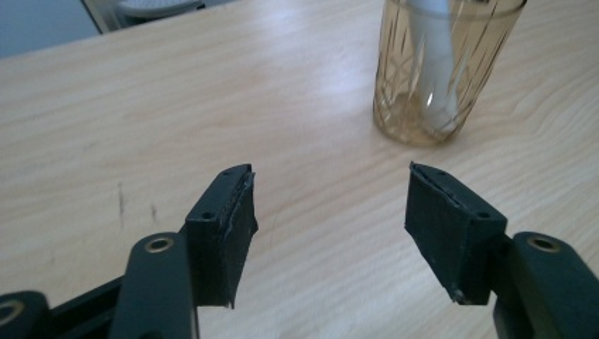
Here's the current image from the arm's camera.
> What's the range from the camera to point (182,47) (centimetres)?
approx. 34.7 centimetres
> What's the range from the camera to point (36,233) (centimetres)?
approx. 20.1 centimetres
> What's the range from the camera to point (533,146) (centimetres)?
approx. 23.0 centimetres
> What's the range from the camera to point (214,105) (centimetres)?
approx. 27.9 centimetres
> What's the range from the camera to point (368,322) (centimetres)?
approx. 15.9 centimetres
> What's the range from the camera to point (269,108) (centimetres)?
approx. 27.2 centimetres
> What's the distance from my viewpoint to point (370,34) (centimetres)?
approx. 34.7 centimetres
